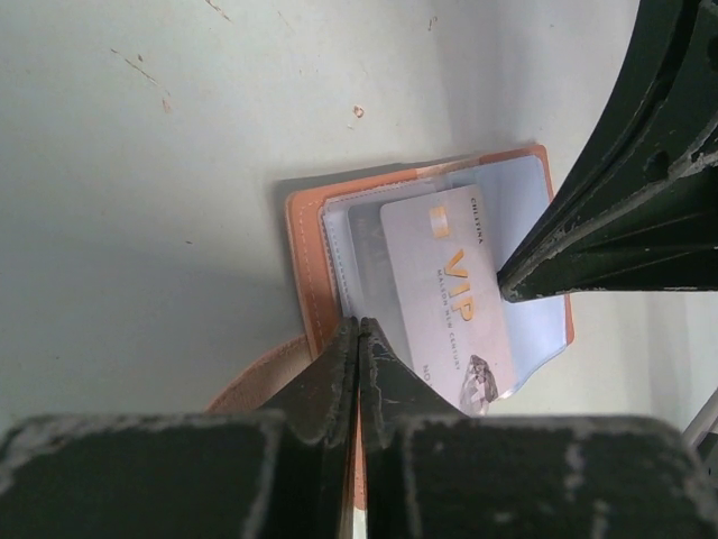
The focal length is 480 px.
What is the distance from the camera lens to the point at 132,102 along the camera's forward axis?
0.382 ft

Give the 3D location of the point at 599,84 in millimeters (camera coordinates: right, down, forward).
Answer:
(147, -112, 291)

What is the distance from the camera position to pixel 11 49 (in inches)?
3.97

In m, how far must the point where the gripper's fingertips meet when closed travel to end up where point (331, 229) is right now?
0.032

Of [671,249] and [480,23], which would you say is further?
[480,23]

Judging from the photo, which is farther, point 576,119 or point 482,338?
point 576,119

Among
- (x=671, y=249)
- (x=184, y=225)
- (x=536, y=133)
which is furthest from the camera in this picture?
(x=536, y=133)

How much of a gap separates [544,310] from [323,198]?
0.129 metres

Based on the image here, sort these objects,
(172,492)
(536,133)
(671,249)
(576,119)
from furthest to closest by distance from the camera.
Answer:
(576,119), (536,133), (671,249), (172,492)

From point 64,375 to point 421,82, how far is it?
0.498 ft

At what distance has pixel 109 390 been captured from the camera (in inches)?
4.41

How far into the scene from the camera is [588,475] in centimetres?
3.1

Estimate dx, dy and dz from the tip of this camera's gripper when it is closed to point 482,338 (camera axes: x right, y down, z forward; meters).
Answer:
(0.049, 0.009, 0.040)

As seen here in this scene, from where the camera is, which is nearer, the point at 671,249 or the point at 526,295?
the point at 671,249

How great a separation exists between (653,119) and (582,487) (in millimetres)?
139

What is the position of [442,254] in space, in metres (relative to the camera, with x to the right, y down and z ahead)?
(0.031, -0.006, 0.178)

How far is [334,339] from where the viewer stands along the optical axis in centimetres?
12.2

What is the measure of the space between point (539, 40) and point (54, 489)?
0.273m

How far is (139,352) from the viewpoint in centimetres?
11.7

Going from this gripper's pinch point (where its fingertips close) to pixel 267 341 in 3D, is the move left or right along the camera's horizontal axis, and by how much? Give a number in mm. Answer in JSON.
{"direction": "left", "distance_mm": 26}

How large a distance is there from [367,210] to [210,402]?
0.076 meters

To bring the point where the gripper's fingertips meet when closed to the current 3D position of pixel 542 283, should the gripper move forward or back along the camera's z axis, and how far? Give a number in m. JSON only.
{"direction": "forward", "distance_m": 0.038}

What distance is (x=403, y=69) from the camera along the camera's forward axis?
17.8 centimetres

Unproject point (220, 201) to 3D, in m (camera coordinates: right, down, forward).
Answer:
(-0.037, -0.018, 0.131)

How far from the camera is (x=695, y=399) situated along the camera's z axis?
0.411m

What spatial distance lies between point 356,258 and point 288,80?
0.058 meters

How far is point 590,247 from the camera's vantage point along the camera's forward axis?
17.1 centimetres
